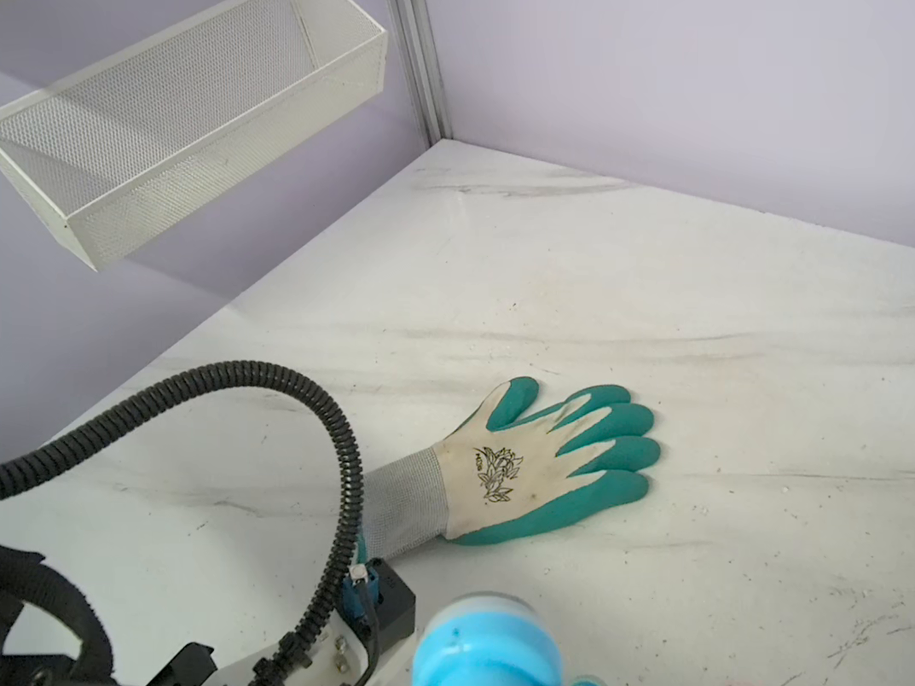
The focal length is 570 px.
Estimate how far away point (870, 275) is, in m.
0.484
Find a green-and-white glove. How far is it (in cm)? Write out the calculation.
Pixel: (518, 475)
Edge pixels: (490, 394), (521, 537)
Apparent size = √((521 - 490)² + (537 - 394)²) = 146 px
Actual size ≈ 11.1 cm
Depth = focal length · actual size / apparent size = 570 · 11.1 / 146 = 43.3 cm
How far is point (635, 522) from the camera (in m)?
0.383
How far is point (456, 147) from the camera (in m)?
0.773
